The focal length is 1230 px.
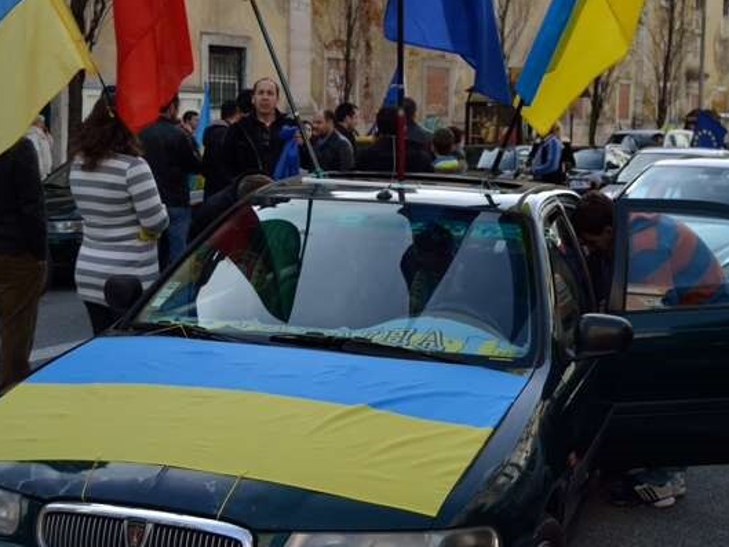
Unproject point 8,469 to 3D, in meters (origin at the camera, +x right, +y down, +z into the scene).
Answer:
(-0.99, 0.54, 3.48)

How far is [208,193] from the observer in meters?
9.98

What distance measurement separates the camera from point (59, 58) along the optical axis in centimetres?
579

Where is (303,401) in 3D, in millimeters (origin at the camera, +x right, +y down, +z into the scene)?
(-182, 385, 3718)

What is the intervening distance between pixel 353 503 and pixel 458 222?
1.73 m

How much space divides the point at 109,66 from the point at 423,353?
62.6 ft

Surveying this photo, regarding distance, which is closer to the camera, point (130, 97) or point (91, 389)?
point (91, 389)

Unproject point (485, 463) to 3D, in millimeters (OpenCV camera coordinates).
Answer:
(341, 535, 3461)

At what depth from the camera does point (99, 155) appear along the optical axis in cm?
631

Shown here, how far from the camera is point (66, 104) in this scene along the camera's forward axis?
2091 cm

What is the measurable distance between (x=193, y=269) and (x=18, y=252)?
217cm

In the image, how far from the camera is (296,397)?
12.3 ft

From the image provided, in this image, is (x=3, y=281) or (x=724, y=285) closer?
(x=724, y=285)

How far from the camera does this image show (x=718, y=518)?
5.84 metres

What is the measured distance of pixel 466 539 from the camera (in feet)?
10.7

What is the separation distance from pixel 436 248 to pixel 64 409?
60.0 inches

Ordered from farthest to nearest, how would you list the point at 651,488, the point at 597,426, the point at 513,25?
1. the point at 513,25
2. the point at 651,488
3. the point at 597,426

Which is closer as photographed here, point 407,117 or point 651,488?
point 651,488

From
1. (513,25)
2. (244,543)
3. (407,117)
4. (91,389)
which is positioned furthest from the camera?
(513,25)

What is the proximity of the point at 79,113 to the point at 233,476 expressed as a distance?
17.2m

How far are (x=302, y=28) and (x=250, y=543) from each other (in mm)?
24859

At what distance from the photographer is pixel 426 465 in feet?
11.2

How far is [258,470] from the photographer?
3.31 metres
